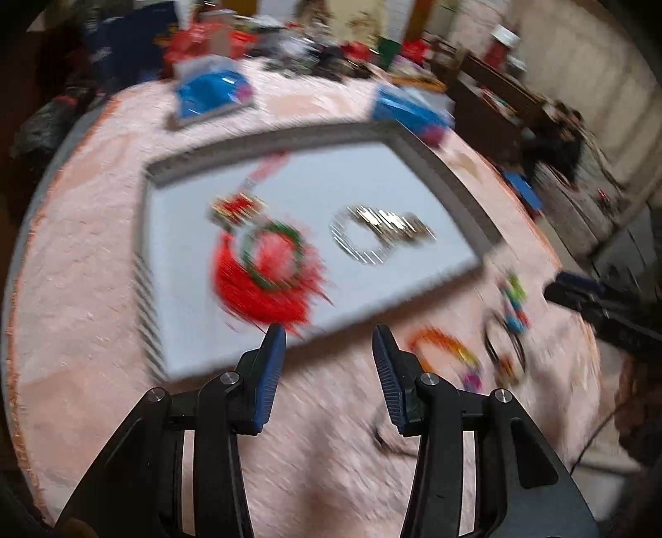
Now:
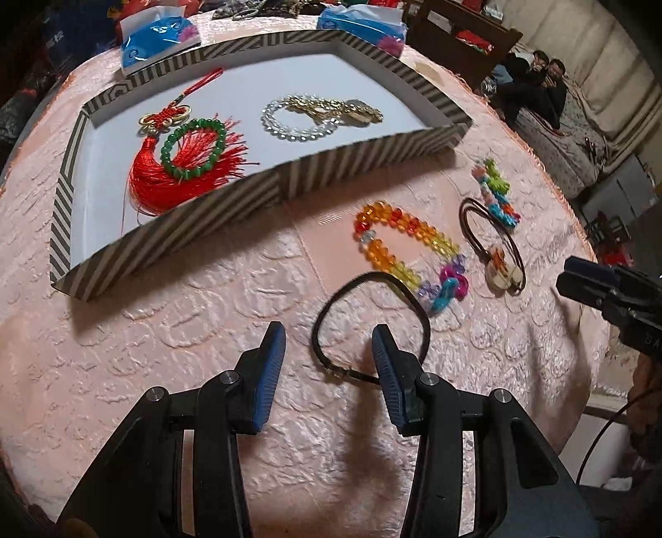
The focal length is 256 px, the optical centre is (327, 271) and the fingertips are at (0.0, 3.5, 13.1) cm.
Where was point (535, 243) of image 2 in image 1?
[538, 340]
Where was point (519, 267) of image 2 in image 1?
[521, 366]
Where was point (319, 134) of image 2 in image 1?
[385, 256]
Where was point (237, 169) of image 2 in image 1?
[319, 288]
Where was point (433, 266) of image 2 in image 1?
[458, 373]
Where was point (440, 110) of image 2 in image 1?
[483, 232]
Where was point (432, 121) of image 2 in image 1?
[476, 243]
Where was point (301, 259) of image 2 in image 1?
[369, 371]
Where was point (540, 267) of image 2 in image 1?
[540, 360]
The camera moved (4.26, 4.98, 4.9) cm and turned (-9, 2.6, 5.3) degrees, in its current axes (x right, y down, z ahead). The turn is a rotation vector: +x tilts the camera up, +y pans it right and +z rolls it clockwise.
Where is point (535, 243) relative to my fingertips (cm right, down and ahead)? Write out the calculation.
In image 1: (538, 340)
Lens distortion: too large to triangulate
Depth by eye ≈ 18.1 cm
Right of the camera ≈ 19.6 cm
Down from the camera ≈ -2.6 cm
From the fingertips = (right, down, depth) - fingertips = (19.6, -2.6, 18.1) - (0.0, 3.5, 13.1) = (19.6, -6.1, 5.0) cm
Between the fingers? no
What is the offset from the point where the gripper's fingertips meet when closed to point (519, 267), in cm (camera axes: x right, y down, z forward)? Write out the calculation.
In image 1: (521, 366)
Lens distortion: too large to triangulate
Depth by eye ≈ 15.9 cm
Right of the camera ≈ 15.0 cm
Down from the camera ≈ -0.3 cm
From the fingertips = (right, down, depth) - fingertips = (15.0, -0.3, 15.9) - (0.0, 3.5, 13.1) = (15.0, -3.8, 2.8) cm
Between the fingers? no
